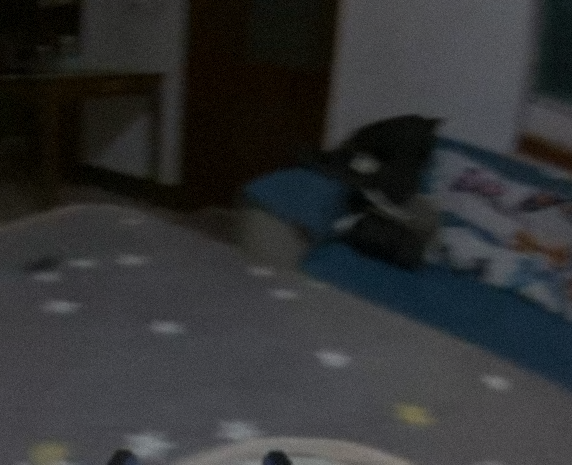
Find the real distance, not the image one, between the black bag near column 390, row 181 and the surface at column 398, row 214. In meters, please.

Roughly 0.12 m

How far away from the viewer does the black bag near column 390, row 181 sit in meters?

Roughly 1.52 m

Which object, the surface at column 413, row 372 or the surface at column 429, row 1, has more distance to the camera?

The surface at column 429, row 1

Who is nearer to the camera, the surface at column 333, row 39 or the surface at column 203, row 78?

The surface at column 333, row 39

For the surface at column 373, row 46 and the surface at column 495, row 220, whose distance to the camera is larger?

The surface at column 373, row 46

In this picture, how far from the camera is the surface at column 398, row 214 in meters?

Roughly 1.45 m

